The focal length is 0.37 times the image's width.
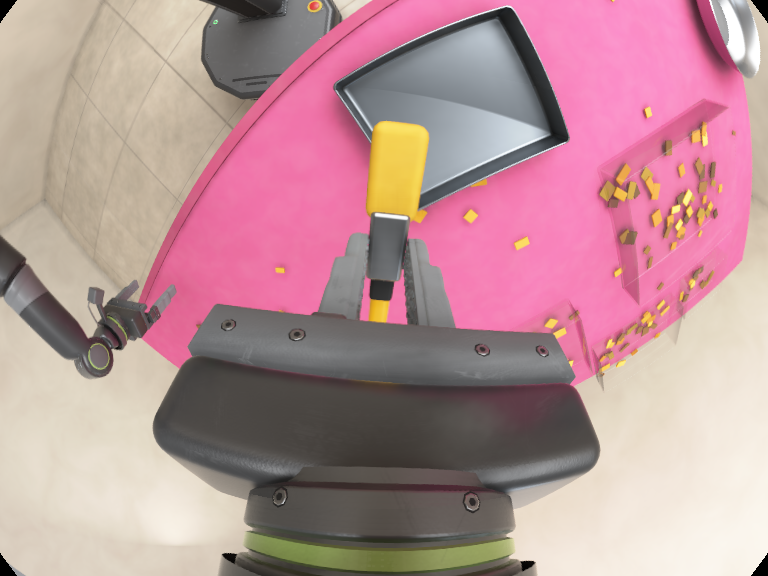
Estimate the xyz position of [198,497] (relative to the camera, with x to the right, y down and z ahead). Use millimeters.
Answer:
(-1393, 1573, 1364)

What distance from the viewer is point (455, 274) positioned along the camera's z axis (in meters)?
0.580

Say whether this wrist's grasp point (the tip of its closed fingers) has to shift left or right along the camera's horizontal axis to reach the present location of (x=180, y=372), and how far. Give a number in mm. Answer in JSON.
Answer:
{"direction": "left", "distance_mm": 51}

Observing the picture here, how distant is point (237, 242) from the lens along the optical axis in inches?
21.47

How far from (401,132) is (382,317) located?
127mm

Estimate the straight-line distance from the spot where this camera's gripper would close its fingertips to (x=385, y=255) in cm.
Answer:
0.3

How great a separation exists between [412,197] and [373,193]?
21mm

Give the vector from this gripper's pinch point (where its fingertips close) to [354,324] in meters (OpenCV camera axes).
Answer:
(-0.010, 0.032, -0.086)

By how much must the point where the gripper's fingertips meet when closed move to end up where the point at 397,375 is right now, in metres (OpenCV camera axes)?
(0.002, 0.042, -0.098)

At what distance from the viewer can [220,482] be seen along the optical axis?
50 millimetres

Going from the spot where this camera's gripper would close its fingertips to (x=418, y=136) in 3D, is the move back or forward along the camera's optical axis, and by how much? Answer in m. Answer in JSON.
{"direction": "back", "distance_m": 0.040}

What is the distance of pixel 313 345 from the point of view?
0.069 meters

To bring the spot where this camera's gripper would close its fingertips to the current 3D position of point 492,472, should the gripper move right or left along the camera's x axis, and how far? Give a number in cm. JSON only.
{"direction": "right", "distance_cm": 2.0}

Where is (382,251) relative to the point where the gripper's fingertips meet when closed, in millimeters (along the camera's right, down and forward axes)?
(-2, 1, -2)

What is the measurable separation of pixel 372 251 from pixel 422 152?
0.204 feet

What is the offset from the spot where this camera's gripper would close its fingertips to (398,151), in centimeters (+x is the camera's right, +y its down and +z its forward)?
(0.6, -4.6, -3.5)

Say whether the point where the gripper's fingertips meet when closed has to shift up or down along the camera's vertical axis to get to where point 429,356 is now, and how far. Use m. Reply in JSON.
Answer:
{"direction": "down", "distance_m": 0.039}

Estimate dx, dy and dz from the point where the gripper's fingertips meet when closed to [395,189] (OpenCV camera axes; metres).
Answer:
(0.004, -0.029, -0.023)

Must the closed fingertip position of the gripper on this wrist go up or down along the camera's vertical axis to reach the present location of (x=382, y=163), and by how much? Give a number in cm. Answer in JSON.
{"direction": "up", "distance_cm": 4.1}

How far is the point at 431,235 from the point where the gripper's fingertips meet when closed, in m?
0.385
